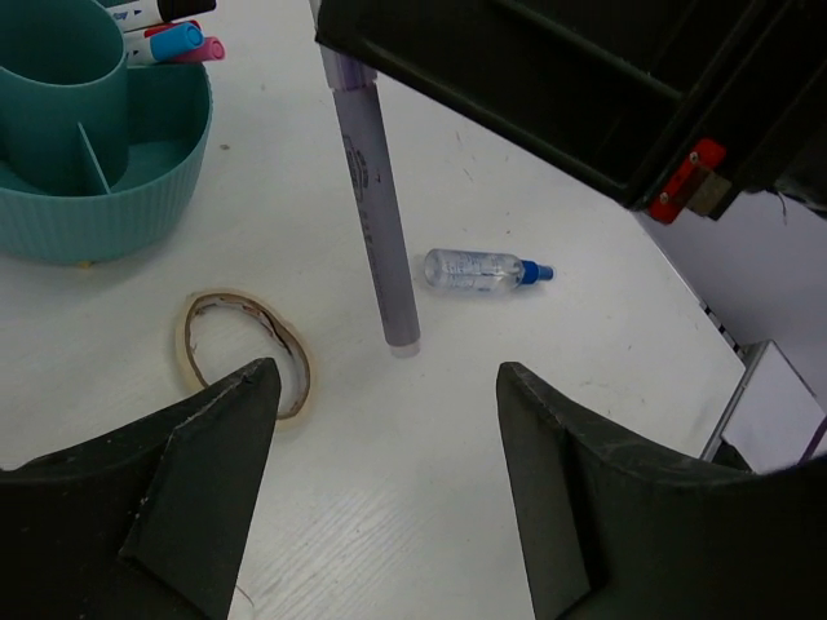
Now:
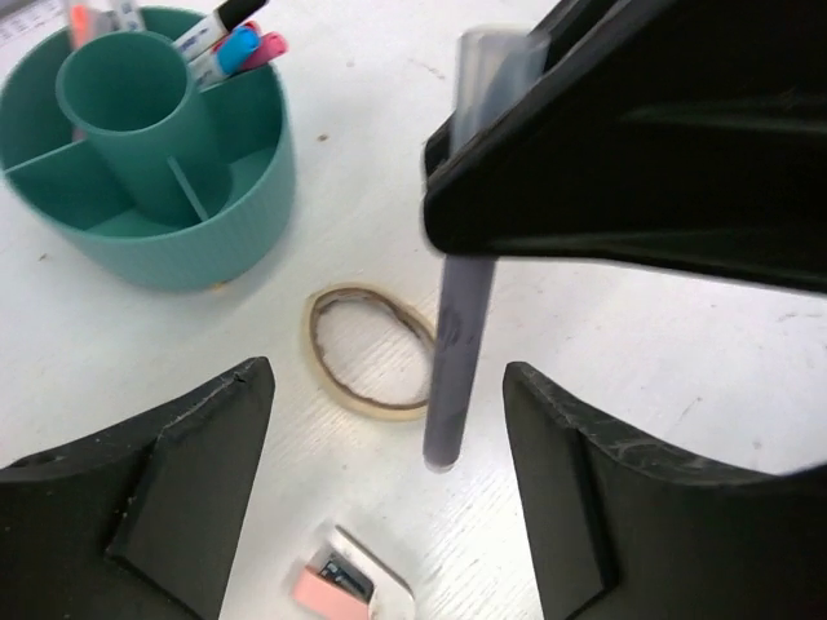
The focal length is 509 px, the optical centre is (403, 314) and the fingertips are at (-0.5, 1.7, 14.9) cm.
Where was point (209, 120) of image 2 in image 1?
[125, 98]
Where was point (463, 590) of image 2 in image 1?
[299, 604]
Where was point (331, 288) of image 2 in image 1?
[212, 291]
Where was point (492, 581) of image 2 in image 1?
[327, 596]
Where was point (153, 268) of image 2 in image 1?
[13, 227]
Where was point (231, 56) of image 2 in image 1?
[171, 45]
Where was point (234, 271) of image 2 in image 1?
[108, 254]
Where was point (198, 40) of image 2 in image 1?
[128, 18]
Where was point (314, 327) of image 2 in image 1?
[189, 327]
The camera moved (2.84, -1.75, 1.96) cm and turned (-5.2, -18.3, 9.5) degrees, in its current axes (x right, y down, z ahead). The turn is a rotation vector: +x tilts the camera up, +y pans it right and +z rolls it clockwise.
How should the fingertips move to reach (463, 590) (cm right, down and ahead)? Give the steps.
In image 1: (299, 604)
Lens distortion: small
Corrected for the turn = (299, 604) rotated by (5.2, 18.3, -9.5) degrees = (507, 545)
Parallax in y = 545 - 590 = -45 px
Pixels from centre = 545 - 314 = 231 px
Depth = (focal length × move down - pixels from centre × move ahead) / parallax = (509 × (-1.75) - 231 × 1.96) / (-45) = (-890.75 - 452.76) / (-45) = -1343.51 / (-45) = 29.9 cm
Right of the camera = (x - centre x) × depth / focal length = (463 - 403) × 29.9 / 509 = 3.5 cm
Down from the camera = (y - centre y) × depth / focal length = (590 - 314) × 29.9 / 509 = 16.2 cm
Offset = (right, down, depth) - fingertips = (3.5, 16.2, 29.9) - (-0.5, 1.7, 14.9) = (4.0, 14.5, 15.0) cm
If I closed now, would that point be between the fingertips? no
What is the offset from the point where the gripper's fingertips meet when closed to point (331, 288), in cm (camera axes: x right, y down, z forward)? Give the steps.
In image 1: (212, 291)
Lens distortion: small
Corrected for the turn = (212, 291) rotated by (5.2, 18.3, -9.5) degrees = (377, 264)
Parallax in x = 377 - 331 = 46 px
Pixels from centre = 377 - 403 = -26 px
Depth = (focal length × move right - pixels from centre × move ahead) / parallax = (509 × 2.84 - (-26) × 1.96) / 46 = (1445.56 - (-50.96)) / 46 = 1496.52 / 46 = 32.5 cm
Right of the camera = (x - centre x) × depth / focal length = (331 - 403) × 32.5 / 509 = -4.6 cm
Down from the camera = (y - centre y) × depth / focal length = (288 - 314) × 32.5 / 509 = -1.7 cm
Offset = (right, down, depth) - fingertips = (-4.6, -1.7, 32.5) - (-0.5, 1.7, 14.9) = (-4.1, -3.4, 17.6) cm
If I closed now, would that point be between the fingertips? no
